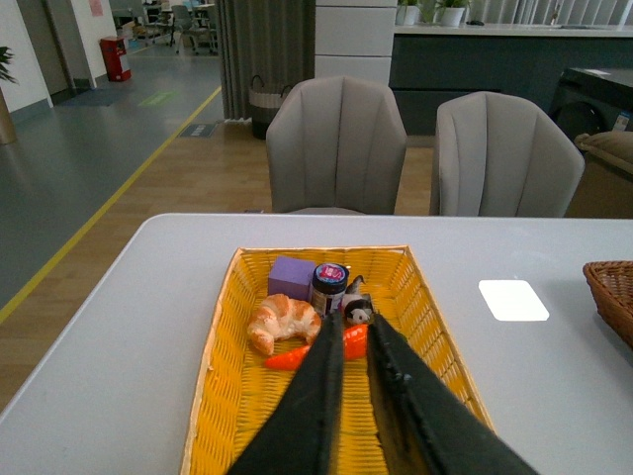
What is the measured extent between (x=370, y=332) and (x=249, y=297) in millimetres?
507

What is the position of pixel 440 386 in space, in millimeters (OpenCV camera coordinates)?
(23, 26, 72)

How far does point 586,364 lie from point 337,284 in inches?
13.55

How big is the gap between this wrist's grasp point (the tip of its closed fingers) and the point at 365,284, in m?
0.53

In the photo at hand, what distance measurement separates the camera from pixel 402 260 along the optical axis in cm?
62.0

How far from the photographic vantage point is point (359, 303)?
1.791 ft

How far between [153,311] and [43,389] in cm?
16.4

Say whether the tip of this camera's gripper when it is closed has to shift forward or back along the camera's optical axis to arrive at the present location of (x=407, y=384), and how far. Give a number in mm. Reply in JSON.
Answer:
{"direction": "back", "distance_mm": 30}

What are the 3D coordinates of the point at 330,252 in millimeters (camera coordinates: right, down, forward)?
(23, 15, 616)

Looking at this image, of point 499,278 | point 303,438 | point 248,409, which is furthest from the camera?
point 499,278

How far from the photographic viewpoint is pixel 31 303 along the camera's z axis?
1.67m

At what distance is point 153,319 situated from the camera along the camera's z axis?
57.9 centimetres

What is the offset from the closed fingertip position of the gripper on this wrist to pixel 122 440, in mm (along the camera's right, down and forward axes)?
(-215, 189, 313)

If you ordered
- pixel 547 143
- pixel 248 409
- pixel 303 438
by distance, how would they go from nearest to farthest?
pixel 303 438 < pixel 248 409 < pixel 547 143

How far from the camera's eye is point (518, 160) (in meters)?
1.18

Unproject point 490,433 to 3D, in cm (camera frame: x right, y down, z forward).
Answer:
(2.8, 3.1, 6.3)

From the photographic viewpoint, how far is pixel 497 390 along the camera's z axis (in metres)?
0.47

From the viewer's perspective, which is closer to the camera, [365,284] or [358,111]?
[365,284]

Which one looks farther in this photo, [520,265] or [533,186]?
[533,186]

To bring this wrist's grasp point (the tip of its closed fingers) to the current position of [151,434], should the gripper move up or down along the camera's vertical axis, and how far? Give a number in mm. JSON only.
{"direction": "down", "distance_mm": 185}

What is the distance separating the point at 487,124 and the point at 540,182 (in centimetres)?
24.2

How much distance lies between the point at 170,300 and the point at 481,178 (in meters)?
0.97

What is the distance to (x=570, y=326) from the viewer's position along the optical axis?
1.885ft

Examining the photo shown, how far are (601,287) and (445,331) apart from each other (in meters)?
0.27

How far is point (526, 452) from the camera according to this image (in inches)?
16.24

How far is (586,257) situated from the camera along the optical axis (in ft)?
2.40

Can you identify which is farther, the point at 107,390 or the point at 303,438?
the point at 107,390
